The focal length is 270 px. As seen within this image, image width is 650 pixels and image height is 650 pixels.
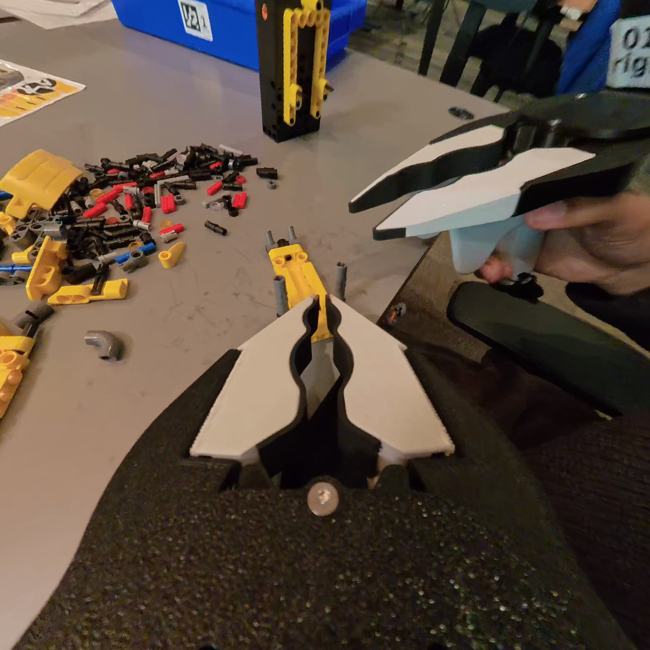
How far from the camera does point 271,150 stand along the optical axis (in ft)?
0.856

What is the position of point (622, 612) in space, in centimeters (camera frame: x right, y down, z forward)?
(11.7, 11.3, 10.7)

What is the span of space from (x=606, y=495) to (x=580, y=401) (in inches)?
7.31

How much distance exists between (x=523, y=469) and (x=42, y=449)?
0.179m

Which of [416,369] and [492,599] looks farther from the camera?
[416,369]

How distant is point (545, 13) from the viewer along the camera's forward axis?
1081 mm

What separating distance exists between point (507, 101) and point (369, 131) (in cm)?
303.7

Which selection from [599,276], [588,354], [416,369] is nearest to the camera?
[416,369]

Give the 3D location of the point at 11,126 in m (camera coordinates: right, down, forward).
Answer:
(-0.267, -0.169, 0.232)

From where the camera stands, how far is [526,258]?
193 millimetres

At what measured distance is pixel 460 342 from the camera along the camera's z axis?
1.048 metres

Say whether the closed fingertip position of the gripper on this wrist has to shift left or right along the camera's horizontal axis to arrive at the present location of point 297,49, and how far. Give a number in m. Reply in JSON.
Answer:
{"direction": "left", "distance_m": 0.022}

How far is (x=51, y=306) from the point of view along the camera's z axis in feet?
0.502

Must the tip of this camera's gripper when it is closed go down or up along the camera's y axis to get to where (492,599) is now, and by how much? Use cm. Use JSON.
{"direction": "down", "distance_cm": 5.5}

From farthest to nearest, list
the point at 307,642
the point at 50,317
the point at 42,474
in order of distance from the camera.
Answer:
the point at 50,317
the point at 42,474
the point at 307,642

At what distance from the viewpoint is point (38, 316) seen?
0.475ft

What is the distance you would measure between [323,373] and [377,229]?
3.21 inches

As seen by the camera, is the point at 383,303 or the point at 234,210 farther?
the point at 234,210

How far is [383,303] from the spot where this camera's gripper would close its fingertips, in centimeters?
4.9

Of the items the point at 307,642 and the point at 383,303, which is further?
the point at 383,303

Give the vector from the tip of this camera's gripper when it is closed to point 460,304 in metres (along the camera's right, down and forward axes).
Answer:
(0.154, -0.008, 0.157)

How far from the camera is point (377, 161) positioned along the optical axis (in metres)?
0.273

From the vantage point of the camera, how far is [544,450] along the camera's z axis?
171 millimetres

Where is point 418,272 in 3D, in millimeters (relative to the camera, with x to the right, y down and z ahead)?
(416, -235, 1212)

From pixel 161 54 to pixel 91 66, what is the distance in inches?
3.34

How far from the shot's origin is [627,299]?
0.208 meters

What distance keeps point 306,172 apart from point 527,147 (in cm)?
16.6
